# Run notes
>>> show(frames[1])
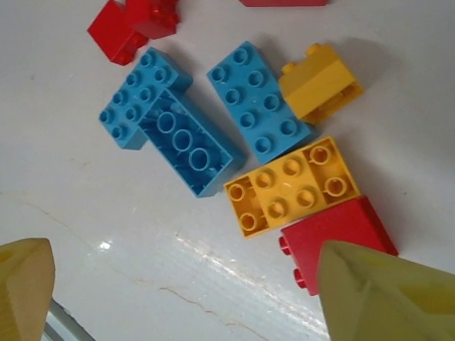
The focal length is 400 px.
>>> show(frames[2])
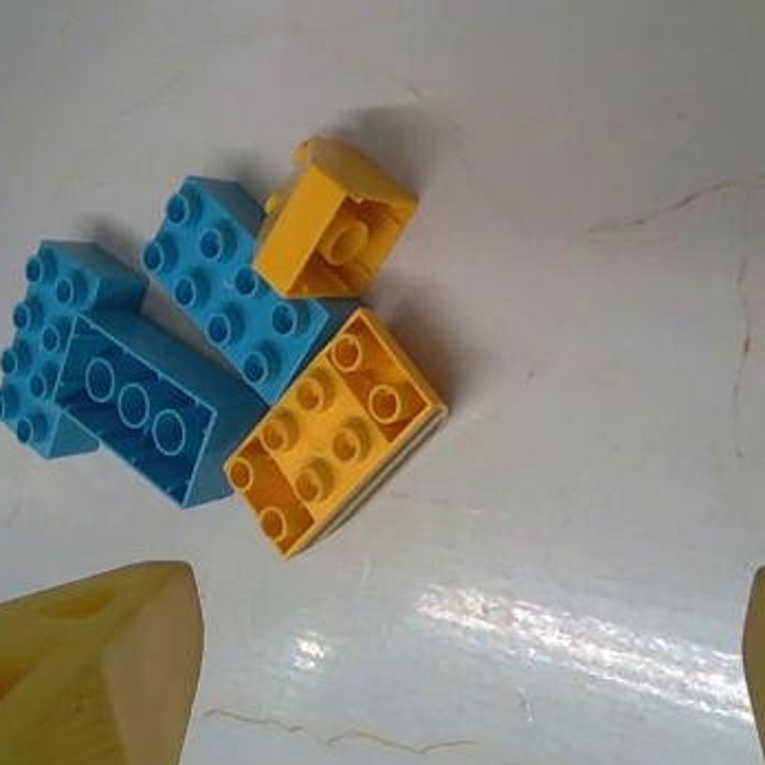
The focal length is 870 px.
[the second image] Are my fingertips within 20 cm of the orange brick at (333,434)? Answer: yes
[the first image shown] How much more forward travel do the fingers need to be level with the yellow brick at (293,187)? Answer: 9.2 cm
